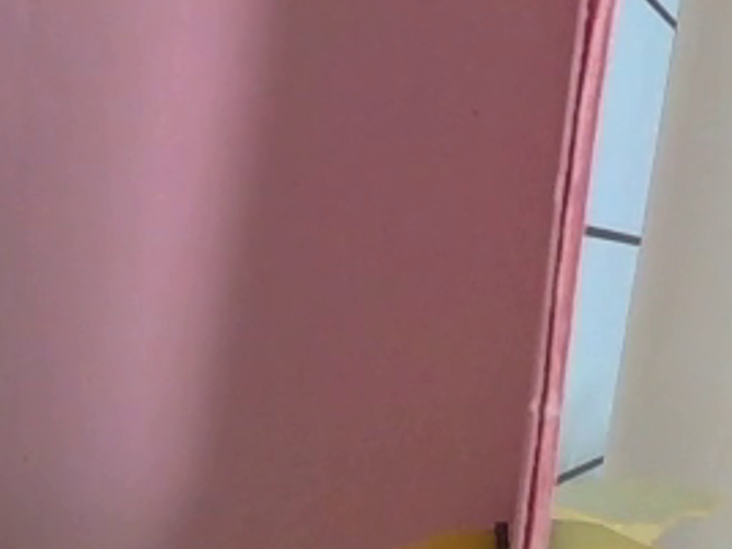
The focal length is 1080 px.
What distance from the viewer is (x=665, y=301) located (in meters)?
0.508

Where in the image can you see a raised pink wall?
(110, 77)

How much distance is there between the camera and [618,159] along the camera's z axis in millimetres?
430

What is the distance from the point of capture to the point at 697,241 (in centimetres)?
50.4

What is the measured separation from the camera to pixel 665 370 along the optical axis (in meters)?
0.510

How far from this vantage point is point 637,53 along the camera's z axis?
42.8 centimetres

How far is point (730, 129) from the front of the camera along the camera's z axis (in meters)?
0.498

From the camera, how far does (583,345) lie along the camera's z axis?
1.416ft
